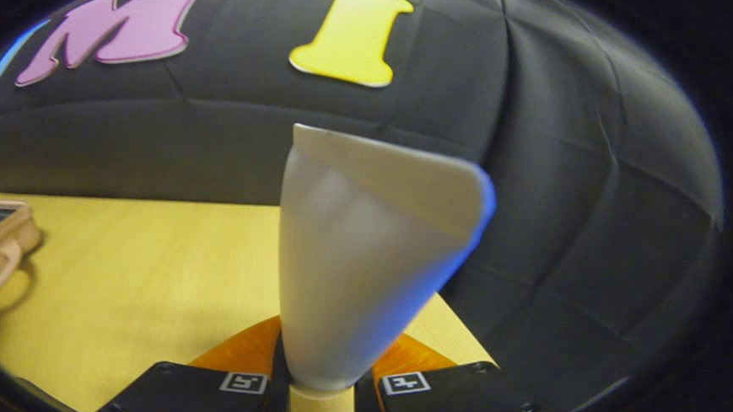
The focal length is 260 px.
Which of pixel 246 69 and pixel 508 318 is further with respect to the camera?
pixel 508 318

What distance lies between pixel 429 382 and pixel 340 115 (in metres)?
0.393

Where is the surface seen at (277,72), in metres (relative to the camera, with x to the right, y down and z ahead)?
(-0.113, -0.222, 0.297)

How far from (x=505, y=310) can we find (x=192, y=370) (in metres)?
0.693

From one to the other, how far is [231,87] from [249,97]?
3.4 cm

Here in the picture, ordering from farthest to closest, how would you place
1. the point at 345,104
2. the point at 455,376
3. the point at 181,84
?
the point at 345,104, the point at 181,84, the point at 455,376

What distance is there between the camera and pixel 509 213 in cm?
54.0

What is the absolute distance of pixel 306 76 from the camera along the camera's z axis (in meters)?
0.320

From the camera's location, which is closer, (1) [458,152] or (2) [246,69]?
(2) [246,69]

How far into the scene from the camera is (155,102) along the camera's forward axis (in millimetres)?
238

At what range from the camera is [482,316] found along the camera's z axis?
1.906 ft

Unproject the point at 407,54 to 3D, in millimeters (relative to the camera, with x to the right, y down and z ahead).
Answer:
(87, -295, 348)

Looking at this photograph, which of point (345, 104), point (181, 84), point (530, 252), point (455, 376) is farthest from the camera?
point (530, 252)

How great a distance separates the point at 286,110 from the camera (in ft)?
1.114

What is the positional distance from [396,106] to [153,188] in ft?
1.461

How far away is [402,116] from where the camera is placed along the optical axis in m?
0.418

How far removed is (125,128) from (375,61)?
0.413 meters

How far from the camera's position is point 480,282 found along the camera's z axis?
59.3cm

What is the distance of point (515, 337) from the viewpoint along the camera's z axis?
0.498m

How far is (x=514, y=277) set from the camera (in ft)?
1.727

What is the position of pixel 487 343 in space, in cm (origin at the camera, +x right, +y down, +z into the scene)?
(37.6, 41.9, 55.7)

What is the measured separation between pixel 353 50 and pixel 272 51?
0.118 meters

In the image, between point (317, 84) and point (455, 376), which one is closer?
point (455, 376)
